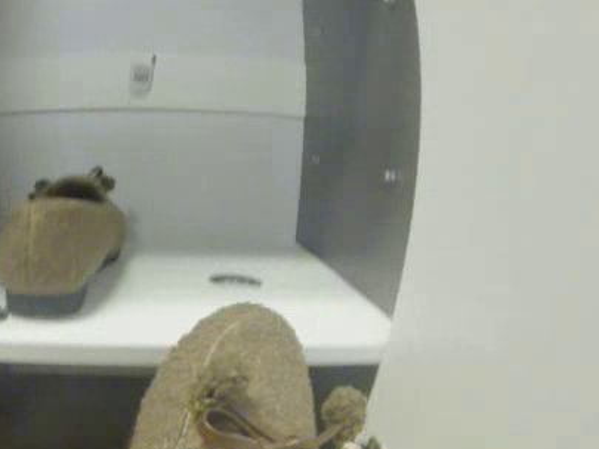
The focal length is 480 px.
i need the depth for the spot at pixel (x=39, y=356)
[cm]

23.3

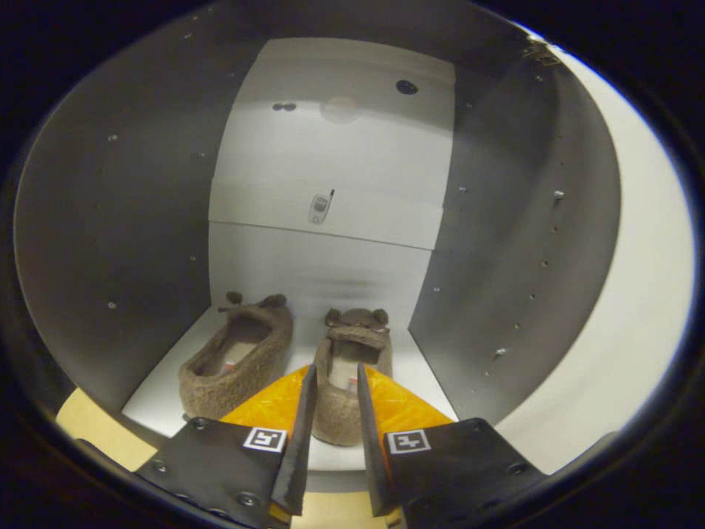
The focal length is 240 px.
i need the depth for the pale back panel at (x=329, y=272)
[cm]

33.9

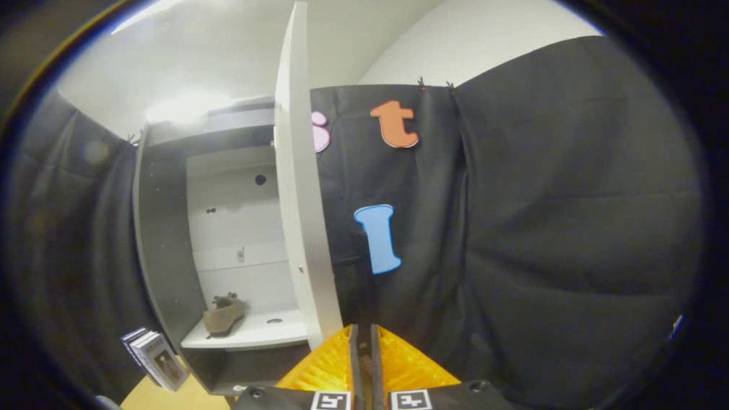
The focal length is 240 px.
i need the depth for the spot at pixel (x=528, y=343)
[cm]

55.5

